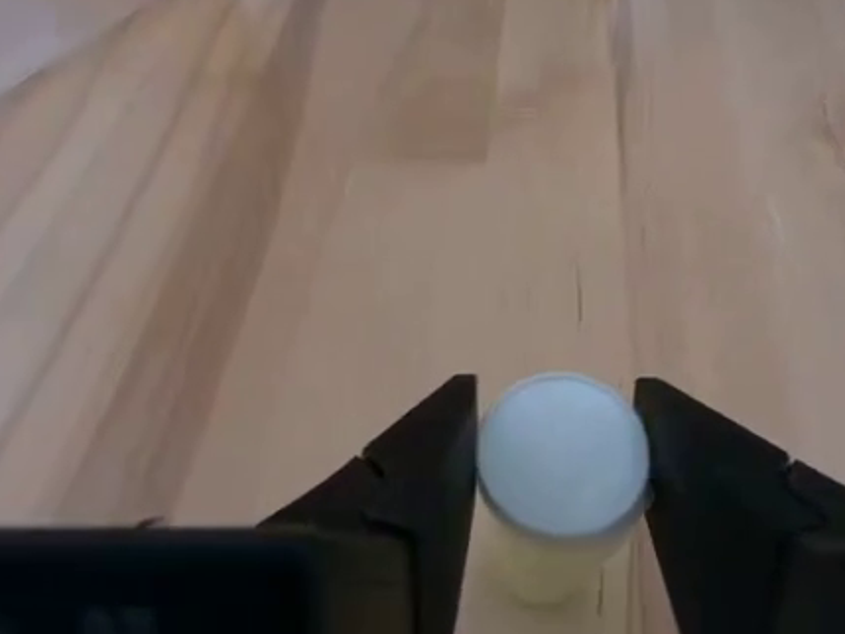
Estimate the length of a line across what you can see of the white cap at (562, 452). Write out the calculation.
Actual size ≈ 2.5 cm
Edges: (562, 373), (562, 536)
Apparent size = 536 - 373 = 163 px
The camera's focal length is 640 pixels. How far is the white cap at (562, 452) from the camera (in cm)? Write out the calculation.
Distance = focal length × actual size / apparent size = 640 × 2.5 / 163 = 9.8 cm
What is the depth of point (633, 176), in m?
0.22
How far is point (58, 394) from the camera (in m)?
0.17
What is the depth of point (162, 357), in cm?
17.8
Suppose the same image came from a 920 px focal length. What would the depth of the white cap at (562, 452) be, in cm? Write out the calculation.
Distance = focal length × actual size / apparent size = 920 × 2.5 / 163 = 14.1 cm
